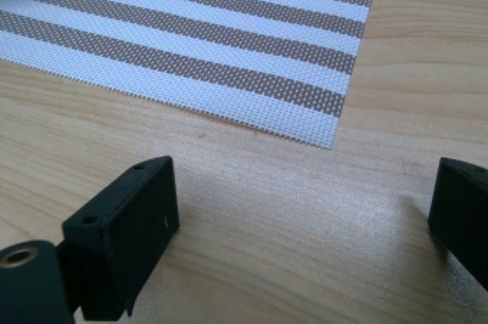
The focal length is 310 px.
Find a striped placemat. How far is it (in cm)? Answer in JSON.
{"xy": [233, 49], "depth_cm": 13.7}
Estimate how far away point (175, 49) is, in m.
0.137
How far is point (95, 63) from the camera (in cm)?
13.3
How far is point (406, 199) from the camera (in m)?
0.104
